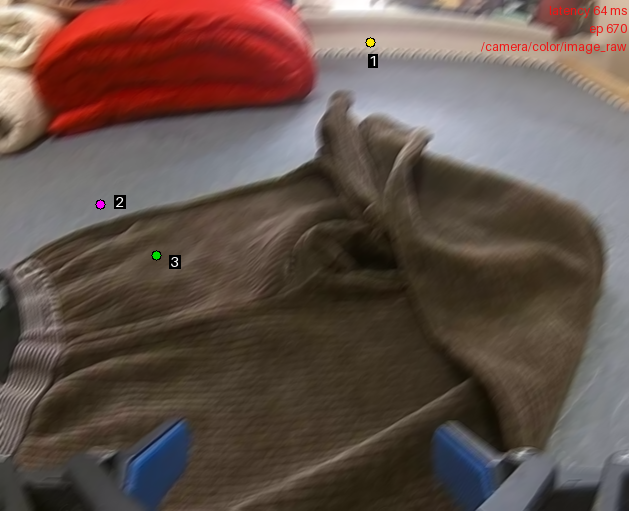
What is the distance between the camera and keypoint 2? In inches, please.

22.9

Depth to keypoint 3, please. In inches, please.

17.3

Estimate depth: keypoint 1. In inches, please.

51.9

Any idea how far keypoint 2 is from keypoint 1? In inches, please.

40.8

